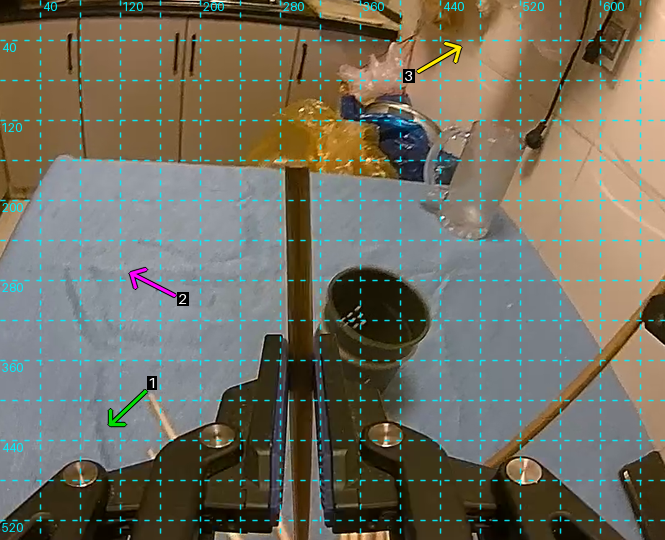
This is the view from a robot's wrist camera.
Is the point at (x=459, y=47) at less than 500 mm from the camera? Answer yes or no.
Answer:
No.
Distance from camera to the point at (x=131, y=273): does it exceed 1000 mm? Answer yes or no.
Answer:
No.
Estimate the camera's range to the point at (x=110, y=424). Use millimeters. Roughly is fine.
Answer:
304 mm.
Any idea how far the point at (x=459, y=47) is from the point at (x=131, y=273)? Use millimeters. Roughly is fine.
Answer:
997 mm.
